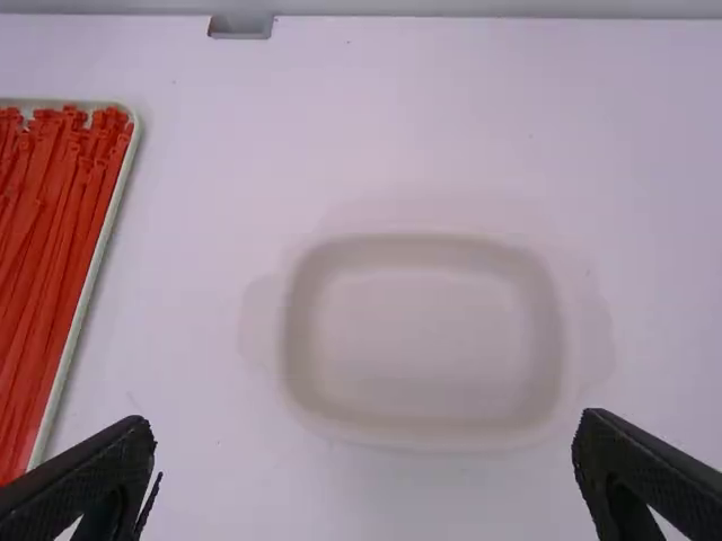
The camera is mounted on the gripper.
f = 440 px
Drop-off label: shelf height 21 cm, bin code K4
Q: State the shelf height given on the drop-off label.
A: The shelf height is 21 cm.
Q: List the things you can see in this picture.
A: There is a tray of red strips, a blurry pale dish shape, a small grey bracket-like piece and two black gripper fingers on or above a white surface.
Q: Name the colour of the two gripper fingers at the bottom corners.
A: Black
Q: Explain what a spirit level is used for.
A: A spirit level is used to check whether a surface is perfectly horizontal or vertical.
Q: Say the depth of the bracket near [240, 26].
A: roughly 447 mm
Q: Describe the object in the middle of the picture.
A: It is a blurry, pale, dish-like shape with rounded corners.
